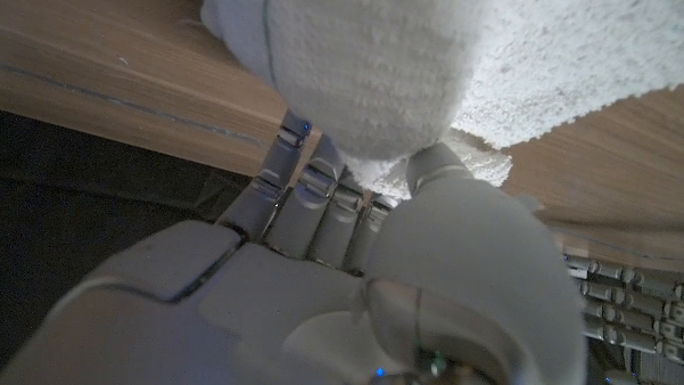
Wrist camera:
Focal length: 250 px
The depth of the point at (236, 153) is 30.7 centimetres.
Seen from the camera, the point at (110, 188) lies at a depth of 48.9 centimetres.
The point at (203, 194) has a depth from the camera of 53.0 centimetres.
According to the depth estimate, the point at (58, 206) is 46.6 centimetres from the camera.
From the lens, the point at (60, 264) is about 45.1 centimetres away.
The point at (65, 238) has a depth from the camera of 46.0 centimetres.
